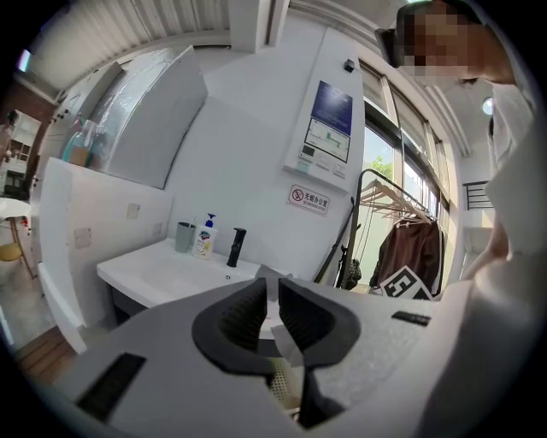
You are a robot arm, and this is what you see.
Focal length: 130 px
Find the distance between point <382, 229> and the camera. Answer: The depth is 110.1 cm.
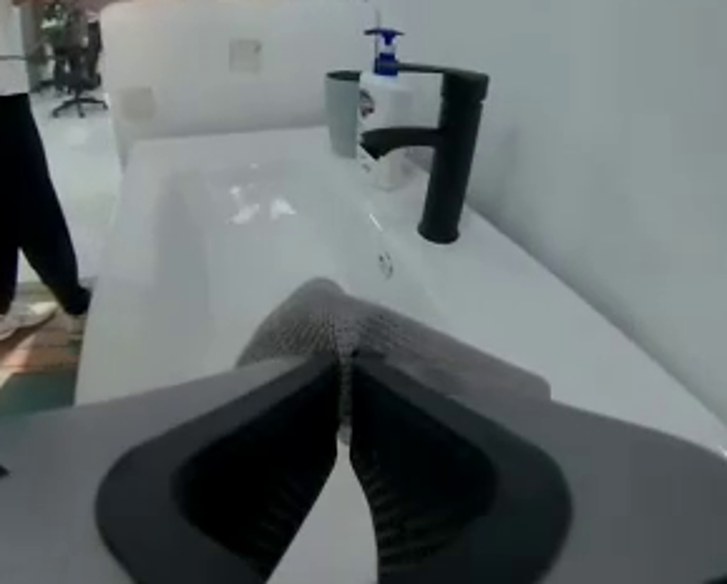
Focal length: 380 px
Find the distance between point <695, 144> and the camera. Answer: The depth is 22.0 cm.
